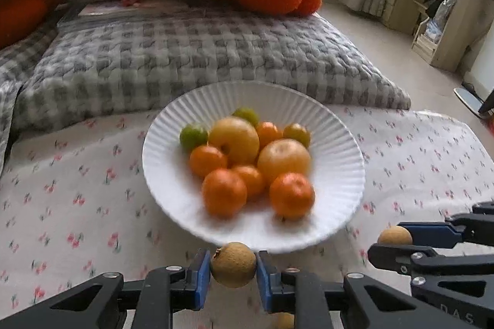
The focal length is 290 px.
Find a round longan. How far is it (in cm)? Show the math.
Pixel: (234, 265)
Endpoints: (233, 242), (233, 288)
Size in pixels = 288 - 242 = 46 px
True size ≈ 2.4 cm
Distance = focal length × true size / size in pixels = 290 × 2.4 / 46 = 15.1 cm
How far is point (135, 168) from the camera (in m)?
0.29
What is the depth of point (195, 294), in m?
0.10
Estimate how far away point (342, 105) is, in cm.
38.9
